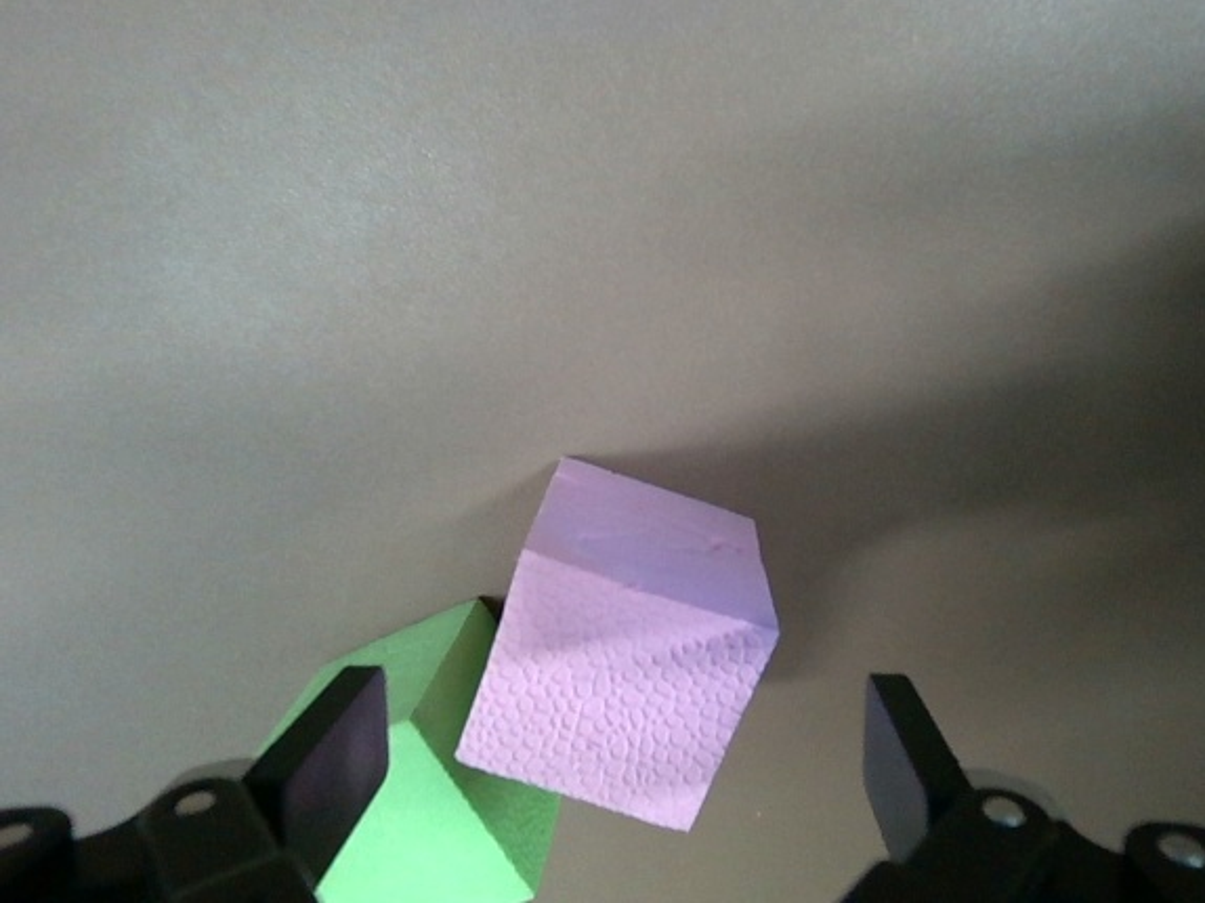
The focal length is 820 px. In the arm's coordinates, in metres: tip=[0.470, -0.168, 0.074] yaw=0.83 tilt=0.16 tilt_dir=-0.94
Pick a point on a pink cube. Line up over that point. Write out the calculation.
Pink cube: at (618, 666)
Where the gripper would land: (634, 668)
Error right in the picture: about -0.003 m
Error up in the picture: about 0.000 m
Picture right, in the arm's axes = (cos(yaw), sin(yaw)) = (cos(0.83), sin(0.83)) = (0.675, 0.738)
Picture up, in the arm's axes = (-sin(yaw), cos(yaw)) = (-0.738, 0.675)
Move = error right * picture right + error up * picture up = -0.003 * (0.675, 0.738) + 0.000 * (-0.738, 0.675) = (-0.002, -0.002) m
New position = tip + move = (0.470, -0.168) + (-0.002, -0.002) = (0.468, -0.170) m
Distance to move = sqrt((-0.002)^2 + (-0.002)^2) = 0.003 m
Already lined up (within 0.02 m)? 0.003 < 0.02, so yes
